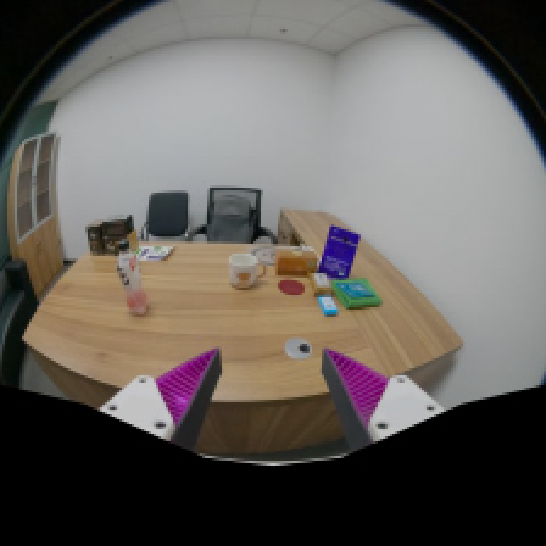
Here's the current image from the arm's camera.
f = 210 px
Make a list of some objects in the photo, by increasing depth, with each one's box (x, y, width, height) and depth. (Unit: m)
pink drink bottle: [117, 239, 29, 75], 0.425 m
small blue box: [317, 295, 22, 22], 0.619 m
white mug: [229, 254, 37, 34], 0.632 m
green wipes packet: [332, 278, 51, 32], 0.656 m
small yellow box: [307, 273, 27, 22], 0.698 m
dark red coaster: [278, 280, 27, 15], 0.723 m
small yellow box: [275, 249, 44, 26], 0.756 m
purple box: [319, 227, 42, 51], 0.764 m
black office chair: [188, 188, 90, 56], 1.473 m
black office chair: [139, 190, 49, 51], 1.603 m

